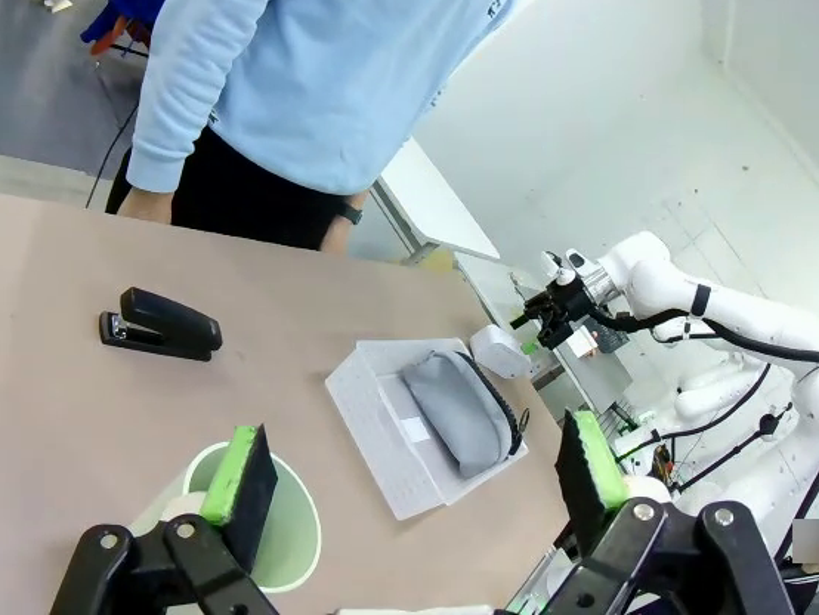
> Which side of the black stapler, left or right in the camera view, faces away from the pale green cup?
Left.
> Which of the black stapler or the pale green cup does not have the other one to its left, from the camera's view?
The black stapler.
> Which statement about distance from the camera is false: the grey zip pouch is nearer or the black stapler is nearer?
The grey zip pouch is nearer.
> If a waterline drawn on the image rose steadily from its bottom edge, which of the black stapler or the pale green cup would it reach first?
The pale green cup.
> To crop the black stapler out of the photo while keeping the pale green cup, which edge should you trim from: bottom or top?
Top.
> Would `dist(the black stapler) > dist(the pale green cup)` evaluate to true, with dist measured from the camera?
Yes.
